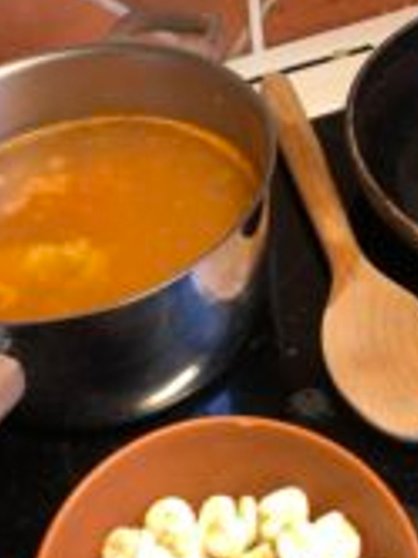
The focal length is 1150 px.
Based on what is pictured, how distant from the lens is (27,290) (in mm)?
585

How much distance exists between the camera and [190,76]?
2.08ft

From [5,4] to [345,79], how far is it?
0.22 m

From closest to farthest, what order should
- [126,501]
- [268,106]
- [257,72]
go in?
[126,501]
[268,106]
[257,72]

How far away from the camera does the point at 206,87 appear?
63 cm

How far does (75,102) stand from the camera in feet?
2.18

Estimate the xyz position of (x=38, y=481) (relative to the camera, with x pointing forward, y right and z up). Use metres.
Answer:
(0.58, -0.09, -0.10)

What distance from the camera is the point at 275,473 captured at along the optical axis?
0.52m

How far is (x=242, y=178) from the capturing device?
62 centimetres

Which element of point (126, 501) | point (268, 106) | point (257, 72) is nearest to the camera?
point (126, 501)

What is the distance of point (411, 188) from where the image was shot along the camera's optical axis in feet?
2.14

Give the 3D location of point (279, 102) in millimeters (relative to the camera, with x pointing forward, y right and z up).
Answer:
(708, 43, 107)

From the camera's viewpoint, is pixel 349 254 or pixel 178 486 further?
pixel 349 254

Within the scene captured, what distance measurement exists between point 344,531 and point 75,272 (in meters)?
0.20

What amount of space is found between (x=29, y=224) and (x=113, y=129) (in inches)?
3.3

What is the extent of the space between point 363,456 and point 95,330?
0.16 metres

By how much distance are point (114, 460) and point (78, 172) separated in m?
0.21

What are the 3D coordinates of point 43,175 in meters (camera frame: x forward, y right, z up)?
(0.65, -0.09, 0.06)

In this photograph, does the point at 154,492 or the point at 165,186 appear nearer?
the point at 154,492

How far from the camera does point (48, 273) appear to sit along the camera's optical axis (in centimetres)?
59

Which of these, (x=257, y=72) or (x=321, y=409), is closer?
(x=321, y=409)

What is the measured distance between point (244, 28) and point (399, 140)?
0.51 ft

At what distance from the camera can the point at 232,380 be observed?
0.61 m
